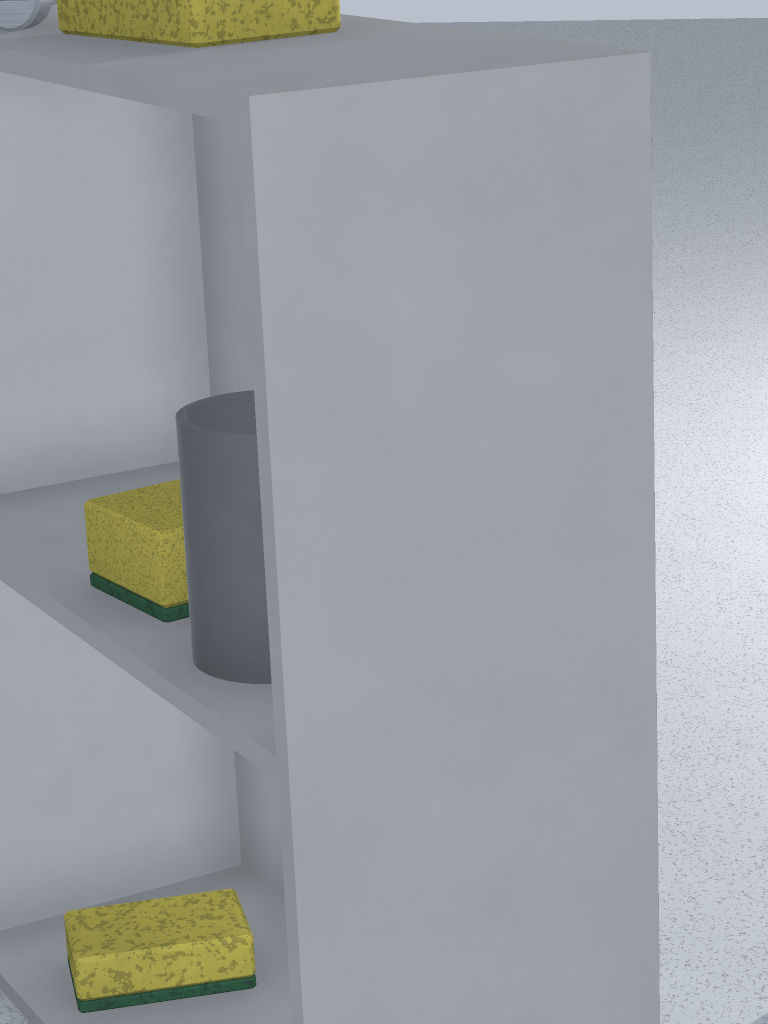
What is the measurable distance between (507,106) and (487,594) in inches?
6.85

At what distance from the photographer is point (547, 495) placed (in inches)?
33.85

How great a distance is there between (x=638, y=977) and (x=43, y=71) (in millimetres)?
423

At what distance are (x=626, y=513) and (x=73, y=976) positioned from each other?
43.2 cm

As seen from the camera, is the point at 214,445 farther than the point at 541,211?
Yes

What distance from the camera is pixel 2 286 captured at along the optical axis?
3.780 ft

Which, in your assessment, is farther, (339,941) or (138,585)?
(138,585)

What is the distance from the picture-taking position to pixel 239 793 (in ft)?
4.21

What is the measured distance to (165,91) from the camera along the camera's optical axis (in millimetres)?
822

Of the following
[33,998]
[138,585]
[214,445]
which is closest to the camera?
[214,445]

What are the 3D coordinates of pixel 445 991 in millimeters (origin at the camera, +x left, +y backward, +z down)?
(-23, -890, 179)

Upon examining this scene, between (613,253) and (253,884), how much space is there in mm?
538

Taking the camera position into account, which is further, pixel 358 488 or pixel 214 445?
pixel 214 445

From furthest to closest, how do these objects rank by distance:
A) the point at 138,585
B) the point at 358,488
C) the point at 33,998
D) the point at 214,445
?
the point at 33,998, the point at 138,585, the point at 214,445, the point at 358,488

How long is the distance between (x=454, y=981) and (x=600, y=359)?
23.9 cm

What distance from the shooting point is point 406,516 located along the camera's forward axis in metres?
0.83

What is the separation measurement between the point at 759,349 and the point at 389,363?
1.68m

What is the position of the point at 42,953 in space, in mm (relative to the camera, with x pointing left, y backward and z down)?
(173, -1208, 224)

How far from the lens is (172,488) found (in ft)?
3.39

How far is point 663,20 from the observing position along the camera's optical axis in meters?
5.77

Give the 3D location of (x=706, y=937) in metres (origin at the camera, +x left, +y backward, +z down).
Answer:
(-0.165, -1.215, 0.217)

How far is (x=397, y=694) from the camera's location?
0.85 metres

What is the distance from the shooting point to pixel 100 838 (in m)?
1.25
